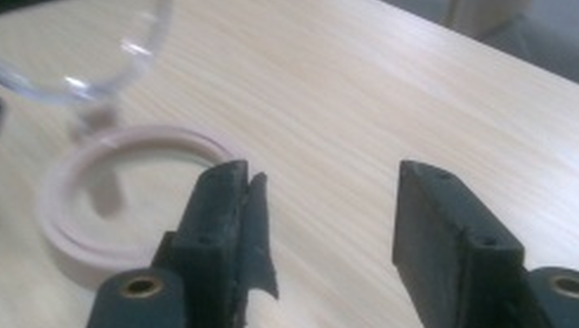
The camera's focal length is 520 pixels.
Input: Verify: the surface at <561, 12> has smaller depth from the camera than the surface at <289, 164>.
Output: no
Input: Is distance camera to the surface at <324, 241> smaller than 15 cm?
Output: no
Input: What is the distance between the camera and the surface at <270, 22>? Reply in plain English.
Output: 51.1 cm from the camera.
